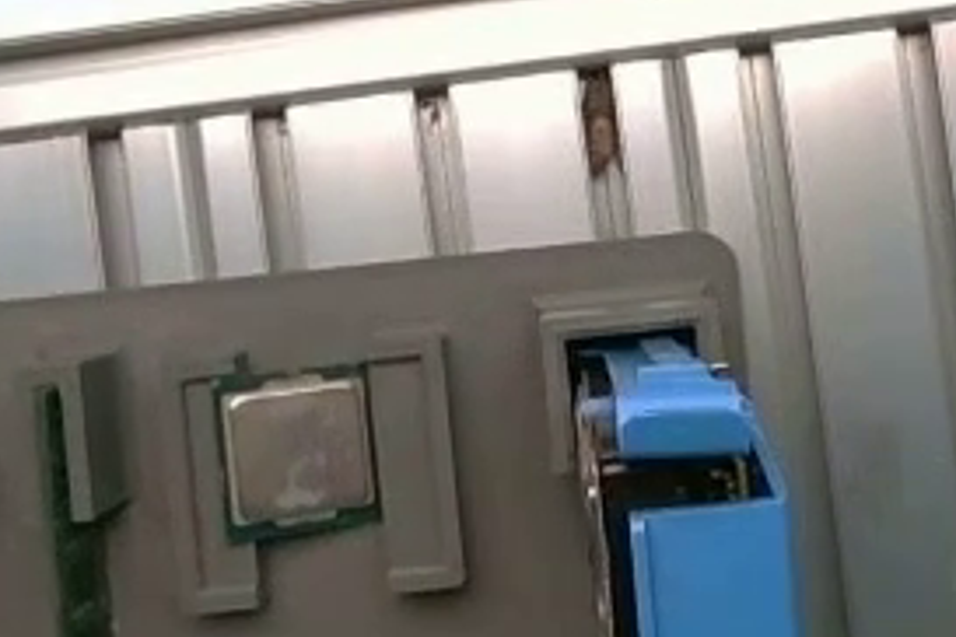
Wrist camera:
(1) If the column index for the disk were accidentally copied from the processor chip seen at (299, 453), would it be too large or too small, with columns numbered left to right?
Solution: too small
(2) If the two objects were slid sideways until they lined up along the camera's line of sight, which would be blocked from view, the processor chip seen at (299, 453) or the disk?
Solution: the processor chip
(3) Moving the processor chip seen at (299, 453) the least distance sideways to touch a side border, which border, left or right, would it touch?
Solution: left
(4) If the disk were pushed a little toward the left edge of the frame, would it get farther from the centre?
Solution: no
